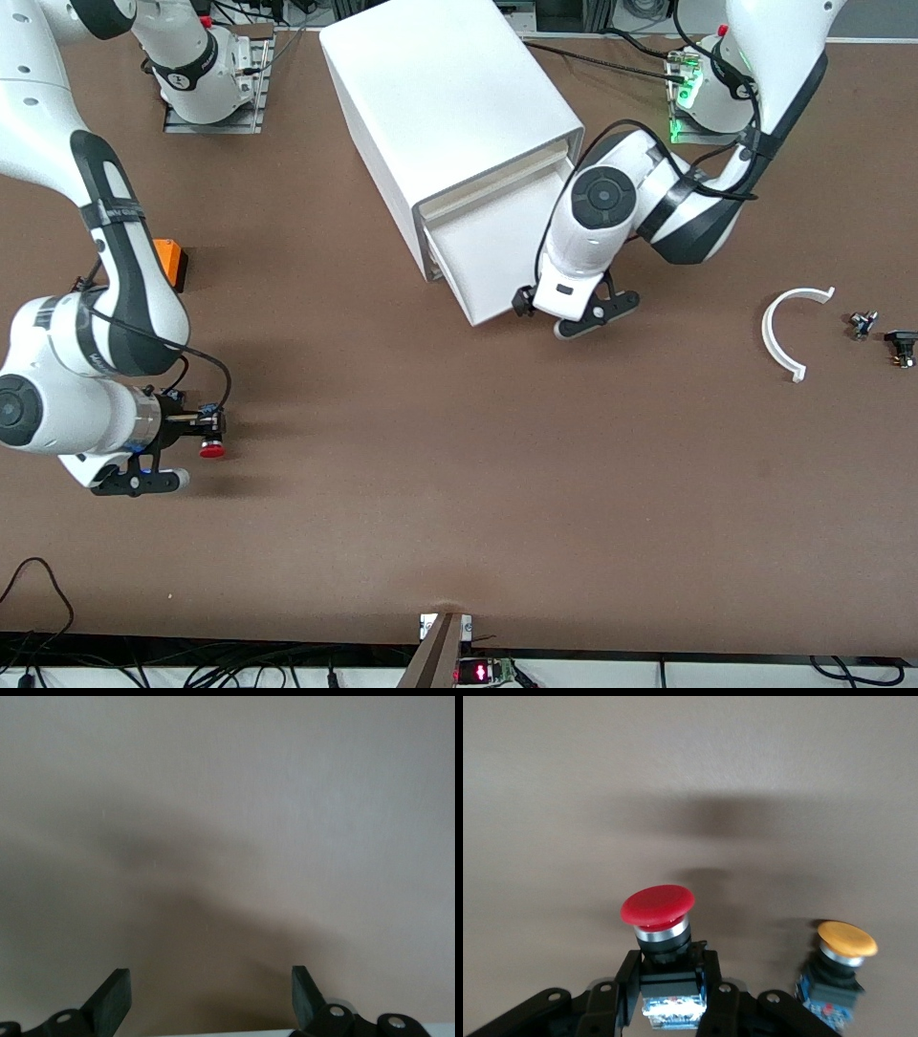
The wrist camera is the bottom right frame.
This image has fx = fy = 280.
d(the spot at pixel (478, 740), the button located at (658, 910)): 0.22 meters
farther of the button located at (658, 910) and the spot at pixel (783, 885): The spot at pixel (783, 885)
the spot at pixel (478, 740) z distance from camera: 0.22 meters
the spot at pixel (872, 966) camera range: 0.23 meters
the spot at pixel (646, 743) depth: 0.21 meters
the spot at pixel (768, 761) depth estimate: 0.20 meters
